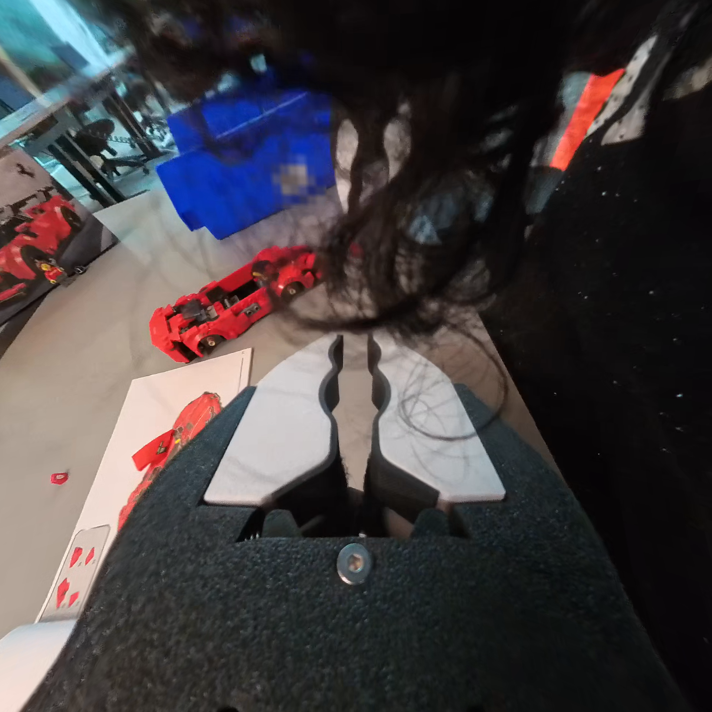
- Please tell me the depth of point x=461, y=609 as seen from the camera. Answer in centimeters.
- 4.4cm.
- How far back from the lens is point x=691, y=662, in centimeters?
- 10.9cm.
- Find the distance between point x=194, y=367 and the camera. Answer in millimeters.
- 278mm.
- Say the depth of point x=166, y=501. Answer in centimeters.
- 6.4cm.
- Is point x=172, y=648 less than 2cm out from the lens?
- No.
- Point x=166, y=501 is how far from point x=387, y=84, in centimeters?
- 9.9cm.
